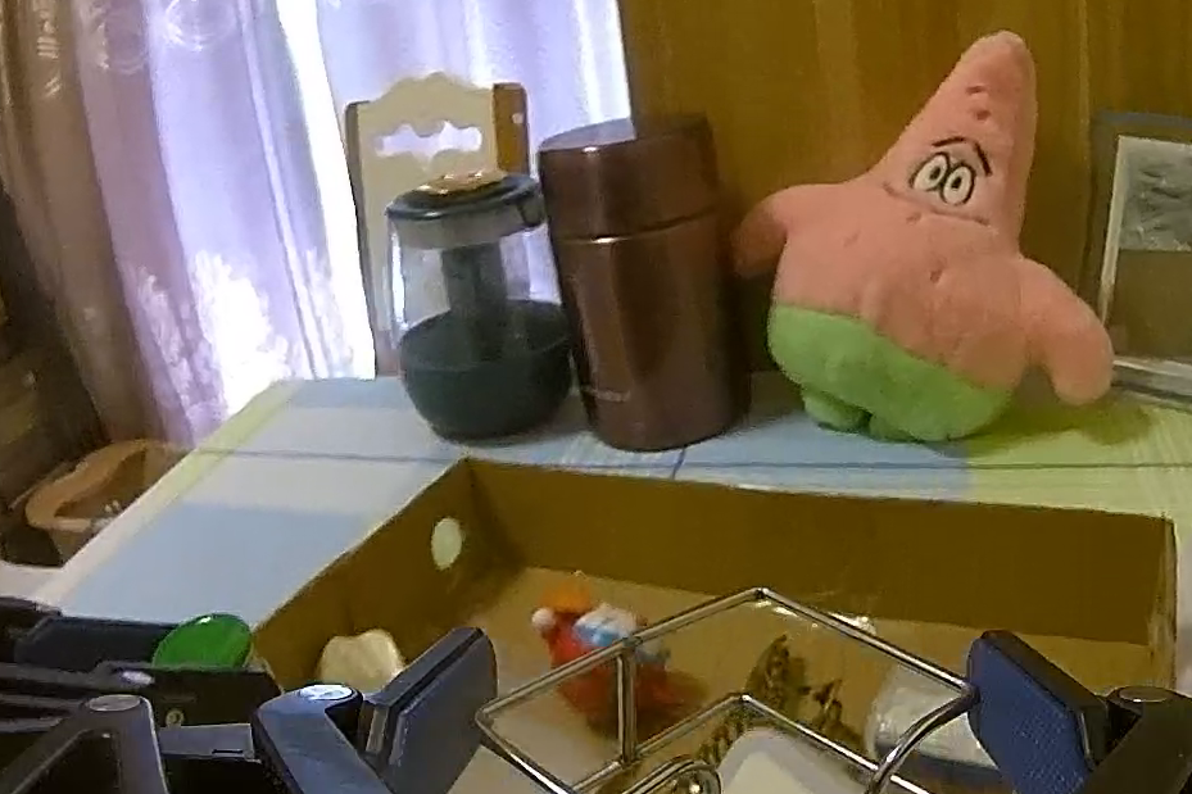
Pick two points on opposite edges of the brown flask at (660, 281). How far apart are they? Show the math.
Physical span ≈ 10.2 cm
Opposite edges: (562, 295), (728, 272)
Span in pixels = √((728 - 562)² + (295 - 272)²) = 168 px
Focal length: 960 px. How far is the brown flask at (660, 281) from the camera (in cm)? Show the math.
Depth = focal length × physical span / span in pixels = 960 × 10.2 / 168 = 58.3 cm
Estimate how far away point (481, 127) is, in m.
1.22
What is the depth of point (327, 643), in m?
0.38
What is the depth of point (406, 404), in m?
0.69
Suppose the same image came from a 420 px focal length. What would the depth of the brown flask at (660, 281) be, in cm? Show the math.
Depth = focal length × physical span / span in pixels = 420 × 10.2 / 168 = 25.5 cm
